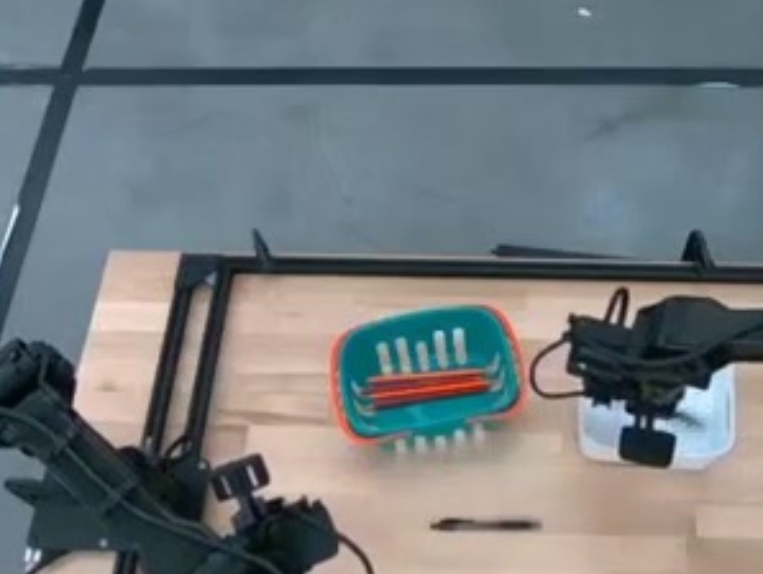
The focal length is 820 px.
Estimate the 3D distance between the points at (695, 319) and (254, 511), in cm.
46.9
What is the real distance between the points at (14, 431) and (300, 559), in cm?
26.4
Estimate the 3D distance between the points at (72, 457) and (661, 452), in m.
0.61
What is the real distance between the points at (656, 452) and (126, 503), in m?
0.57
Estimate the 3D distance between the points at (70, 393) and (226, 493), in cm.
17.2
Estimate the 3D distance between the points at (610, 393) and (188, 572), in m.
0.50
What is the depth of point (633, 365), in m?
0.82
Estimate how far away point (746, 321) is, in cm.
76.3
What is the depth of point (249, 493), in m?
0.79
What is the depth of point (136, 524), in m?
0.63
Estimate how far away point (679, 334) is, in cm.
78.3
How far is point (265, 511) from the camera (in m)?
0.80
